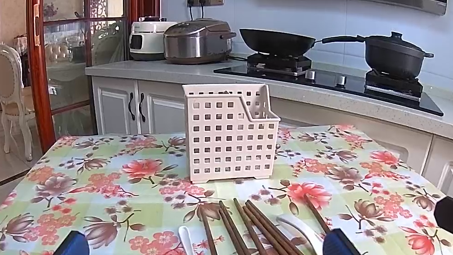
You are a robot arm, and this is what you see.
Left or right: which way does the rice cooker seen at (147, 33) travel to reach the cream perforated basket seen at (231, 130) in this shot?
right

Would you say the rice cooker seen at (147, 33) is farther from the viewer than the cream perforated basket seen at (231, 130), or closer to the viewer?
farther

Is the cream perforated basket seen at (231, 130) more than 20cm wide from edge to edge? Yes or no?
no

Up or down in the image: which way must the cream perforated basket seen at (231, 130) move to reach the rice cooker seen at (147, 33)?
up

